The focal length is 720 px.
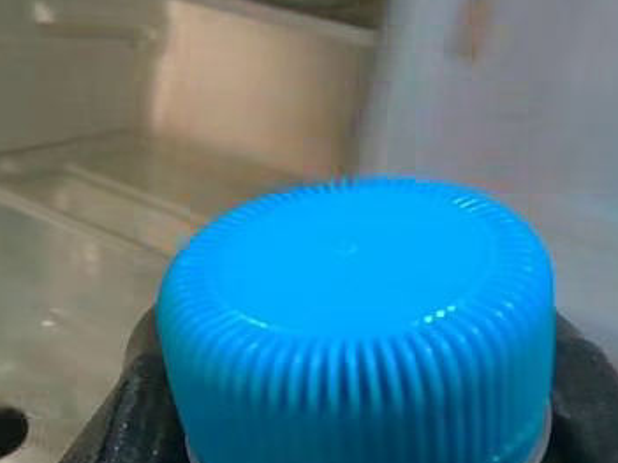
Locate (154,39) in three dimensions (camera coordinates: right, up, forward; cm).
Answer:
(-16.4, 20.2, 76.1)

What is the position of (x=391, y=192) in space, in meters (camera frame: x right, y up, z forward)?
(0.008, 0.004, 0.072)

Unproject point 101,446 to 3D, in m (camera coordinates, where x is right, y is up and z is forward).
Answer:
(-0.019, -0.020, 0.064)

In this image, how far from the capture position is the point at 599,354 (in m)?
0.074

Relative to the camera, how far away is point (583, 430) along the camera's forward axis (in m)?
0.065

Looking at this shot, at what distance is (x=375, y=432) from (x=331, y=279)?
0.045ft

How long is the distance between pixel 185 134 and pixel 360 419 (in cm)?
77.6

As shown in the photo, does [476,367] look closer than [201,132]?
Yes

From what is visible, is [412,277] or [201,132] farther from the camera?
[201,132]

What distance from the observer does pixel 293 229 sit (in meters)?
0.068

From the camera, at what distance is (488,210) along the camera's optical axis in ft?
0.224

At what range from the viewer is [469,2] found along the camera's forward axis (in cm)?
22.7

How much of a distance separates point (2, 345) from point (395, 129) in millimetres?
500

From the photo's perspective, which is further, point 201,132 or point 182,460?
point 201,132

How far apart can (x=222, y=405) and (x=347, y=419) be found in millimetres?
11

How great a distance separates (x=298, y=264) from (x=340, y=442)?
1.6 cm

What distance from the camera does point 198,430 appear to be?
6.1 cm

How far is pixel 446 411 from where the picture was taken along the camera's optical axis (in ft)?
0.178

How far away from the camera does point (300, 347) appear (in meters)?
0.055

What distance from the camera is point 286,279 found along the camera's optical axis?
2.42 inches
